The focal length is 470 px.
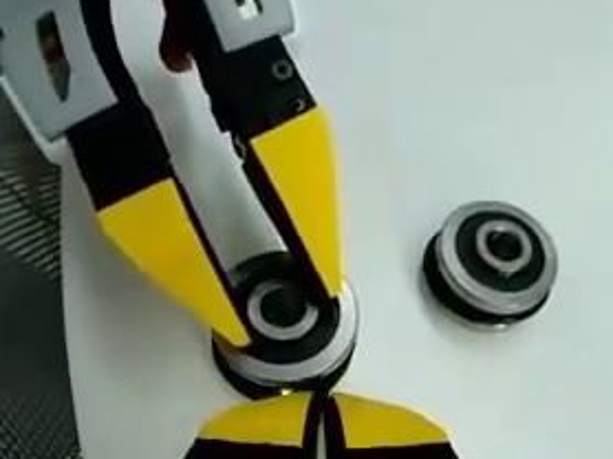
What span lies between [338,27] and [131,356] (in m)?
0.203

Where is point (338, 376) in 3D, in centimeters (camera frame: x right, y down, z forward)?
(0.9, 4.4, 13.4)

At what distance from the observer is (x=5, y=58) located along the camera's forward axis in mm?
97

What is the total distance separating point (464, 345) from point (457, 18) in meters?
0.207

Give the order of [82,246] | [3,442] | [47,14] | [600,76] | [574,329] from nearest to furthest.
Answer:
[47,14] → [3,442] → [574,329] → [82,246] → [600,76]

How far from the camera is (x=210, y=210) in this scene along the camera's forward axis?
0.567 ft

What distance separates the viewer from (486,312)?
0.445 ft

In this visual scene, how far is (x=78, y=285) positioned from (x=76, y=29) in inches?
3.59

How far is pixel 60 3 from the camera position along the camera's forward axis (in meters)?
0.098

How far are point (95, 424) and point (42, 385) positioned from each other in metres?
0.034

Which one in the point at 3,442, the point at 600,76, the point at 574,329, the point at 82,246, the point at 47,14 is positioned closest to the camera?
the point at 47,14

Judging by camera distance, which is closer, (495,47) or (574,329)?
(574,329)

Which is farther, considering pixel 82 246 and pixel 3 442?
pixel 82 246

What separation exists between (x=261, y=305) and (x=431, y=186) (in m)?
0.087

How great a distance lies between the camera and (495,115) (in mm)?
205

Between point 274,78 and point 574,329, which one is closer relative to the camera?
point 274,78

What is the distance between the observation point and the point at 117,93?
0.107m

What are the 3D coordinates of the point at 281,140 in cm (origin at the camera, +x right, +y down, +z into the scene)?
(-0.6, -2.2, 11.7)

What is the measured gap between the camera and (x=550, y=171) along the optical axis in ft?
0.604

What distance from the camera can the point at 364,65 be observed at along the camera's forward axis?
0.225 metres

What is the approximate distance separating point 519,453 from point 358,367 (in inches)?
2.29

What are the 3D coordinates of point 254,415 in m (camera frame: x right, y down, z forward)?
(-0.011, 0.041, 0.096)

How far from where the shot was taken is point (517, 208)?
0.152m
